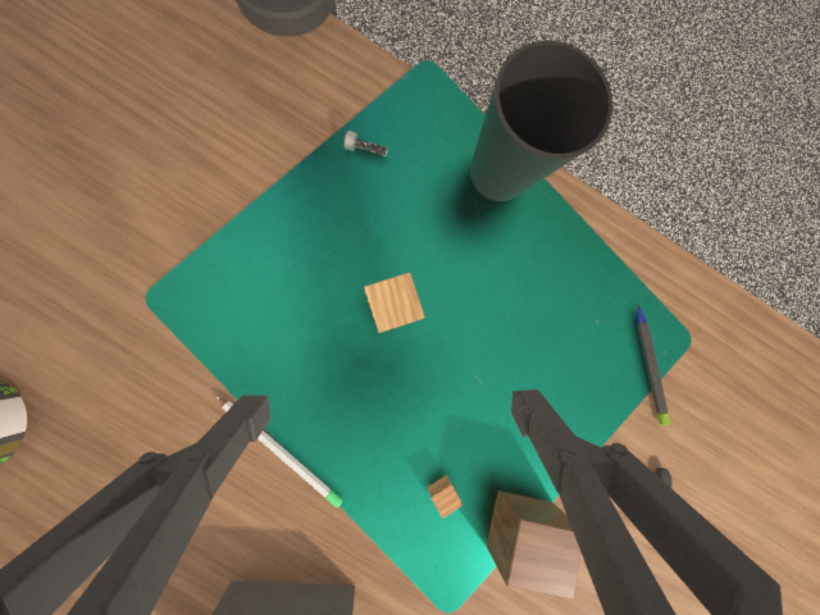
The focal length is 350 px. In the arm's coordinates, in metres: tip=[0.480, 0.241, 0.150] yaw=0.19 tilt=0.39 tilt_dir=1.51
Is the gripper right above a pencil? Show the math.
Pencil: at (292, 463)
Spot straight below the gripper: (383, 370)
Offset right in the image ≈ -0.075 m
Offset up in the image ≈ -0.071 m
Image right, in the arm's axes = (cos(yaw), sin(yaw)) = (cos(0.19), sin(0.19)) = (0.982, 0.189)
Image up, in the arm's axes = (-sin(yaw), cos(yaw)) = (-0.189, 0.982)
Move = offset right × image right + offset up × image up = -0.075 × (0.982, 0.189) + (-0.071) × (-0.189, 0.982) = (-0.060, -0.084) m
Target = tip + move = (0.480, 0.241) + (-0.060, -0.084) = (0.420, 0.157) m
Length of the move = √((-0.060)² + (-0.084)²) = 0.103 m
Lined up (within 0.02 m)? 0.103 ≥ 0.02, so no
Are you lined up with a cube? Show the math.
Cube: at (393, 303)
Spot straight below the gripper: (383, 370)
Offset right in the image ≈ 0.008 m
Offset up in the image ≈ 0.056 m
Image right, in the arm's axes = (cos(yaw), sin(yaw)) = (cos(0.19), sin(0.19)) = (0.982, 0.189)
Image up, in the arm's axes = (-sin(yaw), cos(yaw)) = (-0.189, 0.982)
Move = offset right × image right + offset up × image up = 0.008 × (0.982, 0.189) + 0.056 × (-0.189, 0.982) = (-0.003, 0.057) m
Target = tip + move = (0.480, 0.241) + (-0.003, 0.057) = (0.477, 0.298) m
Length of the move = √((-0.003)² + 0.057²) = 0.057 m
Lined up (within 0.02 m)? 0.057 ≥ 0.02, so no
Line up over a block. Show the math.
Block: at (445, 496)
Spot straight below the gripper: (383, 370)
Offset right in the image ≈ 0.048 m
Offset up in the image ≈ -0.099 m
Image right, in the arm's axes = (cos(yaw), sin(yaw)) = (cos(0.19), sin(0.19)) = (0.982, 0.189)
Image up, in the arm's axes = (-sin(yaw), cos(yaw)) = (-0.189, 0.982)
Move = offset right × image right + offset up × image up = 0.048 × (0.982, 0.189) + (-0.099) × (-0.189, 0.982) = (0.066, -0.088) m
Target = tip + move = (0.480, 0.241) + (0.066, -0.088) = (0.546, 0.153) m
Length of the move = √(0.066² + (-0.088)²) = 0.110 m
Lined up already (within 0.02 m)? 0.110 ≥ 0.02, so no
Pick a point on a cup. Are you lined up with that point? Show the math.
Cup: at (542, 114)
Spot straight below the gripper: (383, 370)
Offset right in the image ≈ 0.129 m
Offset up in the image ≈ 0.206 m
Image right, in the arm's axes = (cos(yaw), sin(yaw)) = (cos(0.19), sin(0.19)) = (0.982, 0.189)
Image up, in the arm's axes = (-sin(yaw), cos(yaw)) = (-0.189, 0.982)
Move = offset right × image right + offset up × image up = 0.129 × (0.982, 0.189) + 0.206 × (-0.189, 0.982) = (0.088, 0.227) m
Target = tip + move = (0.480, 0.241) + (0.088, 0.227) = (0.568, 0.468) m
Length of the move = √(0.088² + 0.227²) = 0.243 m
Lined up (within 0.02 m)? 0.243 ≥ 0.02, so no
